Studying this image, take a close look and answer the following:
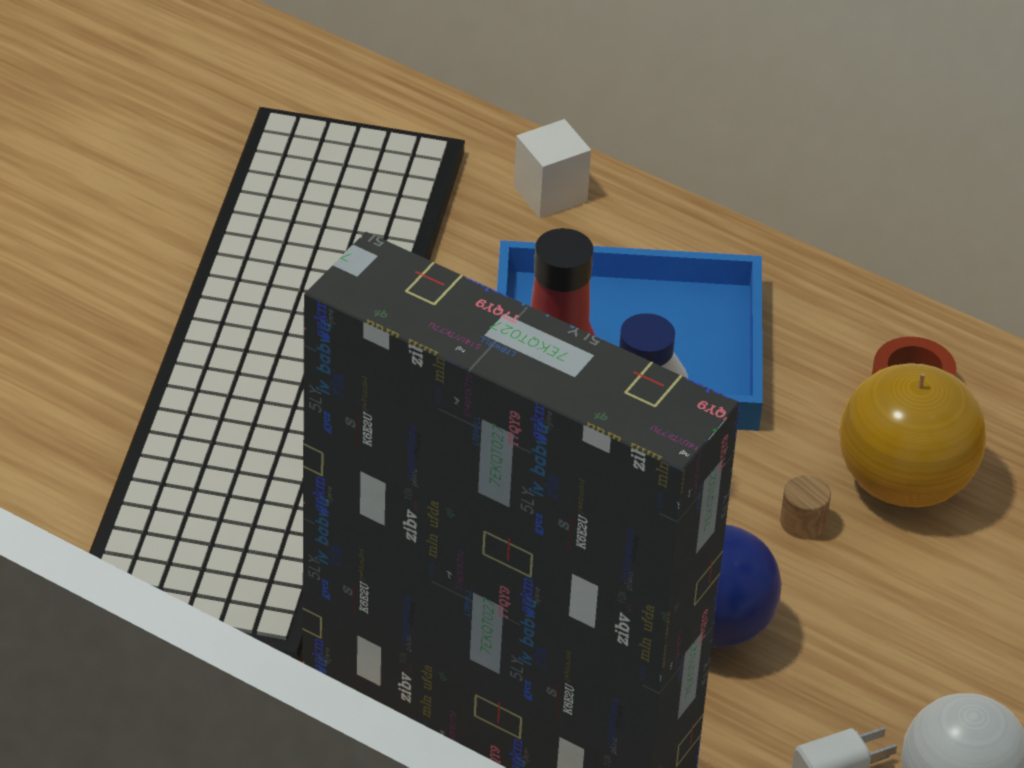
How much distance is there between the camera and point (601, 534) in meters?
1.822

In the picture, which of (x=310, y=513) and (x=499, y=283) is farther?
(x=499, y=283)

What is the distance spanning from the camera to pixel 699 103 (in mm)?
2640

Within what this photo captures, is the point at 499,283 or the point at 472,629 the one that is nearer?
the point at 472,629

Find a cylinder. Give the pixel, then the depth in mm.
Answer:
(805, 507), 2117 mm

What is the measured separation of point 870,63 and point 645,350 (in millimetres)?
526

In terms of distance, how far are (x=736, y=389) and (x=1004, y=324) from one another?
1.466 feet

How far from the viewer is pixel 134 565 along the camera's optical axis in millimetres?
2080

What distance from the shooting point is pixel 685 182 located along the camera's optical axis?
8.842 ft

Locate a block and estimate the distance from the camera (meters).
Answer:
(552, 168), 2.291 meters

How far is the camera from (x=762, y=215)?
2.672 m

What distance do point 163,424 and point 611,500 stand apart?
42.9 cm

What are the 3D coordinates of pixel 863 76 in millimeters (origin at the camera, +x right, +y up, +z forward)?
(234, 205, 2540)

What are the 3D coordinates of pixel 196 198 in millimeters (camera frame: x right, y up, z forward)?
(-192, 113, 2315)

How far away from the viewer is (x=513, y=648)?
1.915 meters

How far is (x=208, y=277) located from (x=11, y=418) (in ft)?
0.493

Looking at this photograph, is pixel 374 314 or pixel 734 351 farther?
pixel 734 351

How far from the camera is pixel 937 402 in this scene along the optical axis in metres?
2.110

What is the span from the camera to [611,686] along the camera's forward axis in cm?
189.0
